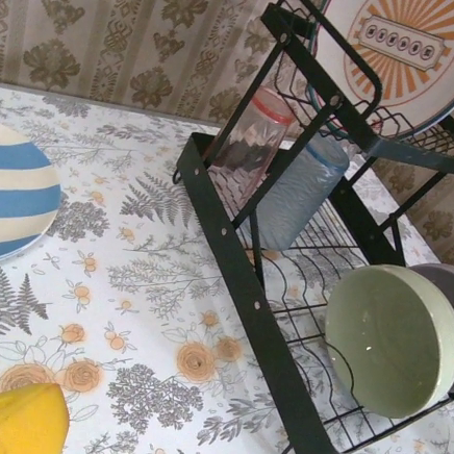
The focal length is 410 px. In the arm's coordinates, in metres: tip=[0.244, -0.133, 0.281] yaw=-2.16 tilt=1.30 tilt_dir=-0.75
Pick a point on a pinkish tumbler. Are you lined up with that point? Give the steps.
Pinkish tumbler: at (246, 141)
Spot straight below the gripper: below the picture
Error right in the picture ≈ 0.057 m
Error up in the picture ≈ 0.384 m
Picture right, in the arm's axes = (cos(yaw), sin(yaw)) = (cos(-2.16), sin(-2.16)) = (-0.556, -0.831)
Picture up, in the arm's axes = (-sin(yaw), cos(yaw)) = (0.831, -0.556)
Move = error right · picture right + error up · picture up = 0.057 · (-0.556, -0.831) + 0.384 · (0.831, -0.556) = (0.287, -0.261) m
New position = tip + move = (0.244, -0.133) + (0.287, -0.261) = (0.531, -0.394) m
Length of the move = √(0.287² + (-0.261)²) = 0.388 m
Lined up (within 0.02 m)? 0.388 ≥ 0.02, so no
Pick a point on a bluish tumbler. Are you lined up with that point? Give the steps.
Bluish tumbler: at (303, 193)
Spot straight below the gripper: below the picture
Error right in the picture ≈ 0.134 m
Error up in the picture ≈ 0.337 m
Picture right, in the arm's axes = (cos(yaw), sin(yaw)) = (cos(-2.16), sin(-2.16)) = (-0.556, -0.831)
Picture up, in the arm's axes = (-sin(yaw), cos(yaw)) = (0.831, -0.556)
Move = error right · picture right + error up · picture up = 0.134 · (-0.556, -0.831) + 0.337 · (0.831, -0.556) = (0.206, -0.299) m
New position = tip + move = (0.244, -0.133) + (0.206, -0.299) = (0.450, -0.432) m
Length of the move = √(0.206² + (-0.299)²) = 0.363 m
Lined up (within 0.02 m)? 0.363 ≥ 0.02, so no
